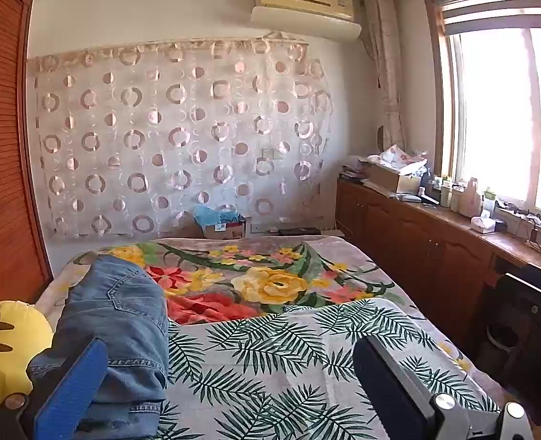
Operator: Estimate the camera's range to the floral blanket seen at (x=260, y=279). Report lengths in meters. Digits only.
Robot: 1.19
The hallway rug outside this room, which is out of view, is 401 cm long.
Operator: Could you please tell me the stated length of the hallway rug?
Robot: The hallway rug is stated to be 401 cm long.
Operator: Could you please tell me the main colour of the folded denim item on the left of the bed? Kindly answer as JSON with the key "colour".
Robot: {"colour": "blue"}
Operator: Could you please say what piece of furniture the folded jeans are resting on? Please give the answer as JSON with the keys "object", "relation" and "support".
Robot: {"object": "folded jeans", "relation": "on", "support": "bed"}
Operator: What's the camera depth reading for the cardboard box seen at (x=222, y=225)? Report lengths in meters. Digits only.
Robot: 1.98
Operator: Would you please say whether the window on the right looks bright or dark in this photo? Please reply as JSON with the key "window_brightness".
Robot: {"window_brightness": "bright"}
